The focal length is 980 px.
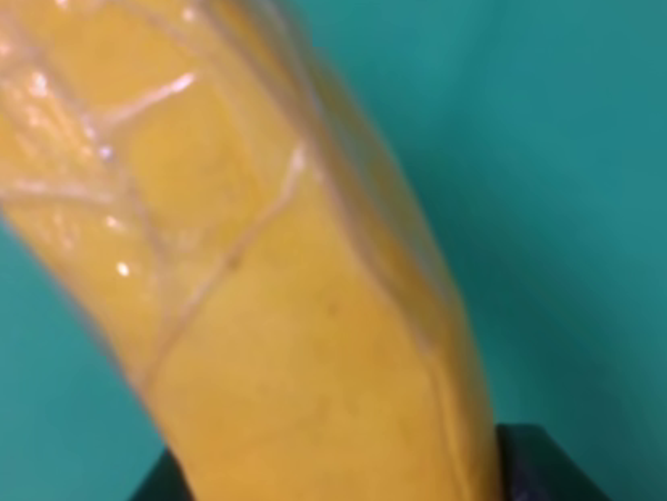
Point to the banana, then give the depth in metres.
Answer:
(218, 229), 0.084 metres

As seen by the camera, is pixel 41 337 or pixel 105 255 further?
pixel 41 337

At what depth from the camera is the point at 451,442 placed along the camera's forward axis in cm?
9.2

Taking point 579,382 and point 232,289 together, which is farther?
point 579,382

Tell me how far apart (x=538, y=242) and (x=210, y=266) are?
22.3 cm

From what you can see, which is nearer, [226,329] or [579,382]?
[226,329]

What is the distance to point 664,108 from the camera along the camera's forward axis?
0.287 meters

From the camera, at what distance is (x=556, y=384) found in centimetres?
30.4

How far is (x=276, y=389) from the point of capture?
87mm

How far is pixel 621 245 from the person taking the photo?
0.295m

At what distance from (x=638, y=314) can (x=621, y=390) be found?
2.4cm

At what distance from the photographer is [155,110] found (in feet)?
0.268

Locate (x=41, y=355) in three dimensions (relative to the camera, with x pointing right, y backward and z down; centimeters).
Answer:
(-9.1, -30.7, 3.3)

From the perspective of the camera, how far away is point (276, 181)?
8.4cm

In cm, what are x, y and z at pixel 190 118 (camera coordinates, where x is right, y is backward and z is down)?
(-1.2, -8.2, -1.1)

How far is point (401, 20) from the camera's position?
0.285 meters

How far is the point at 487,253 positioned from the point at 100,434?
0.438ft

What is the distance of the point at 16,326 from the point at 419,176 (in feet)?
0.437
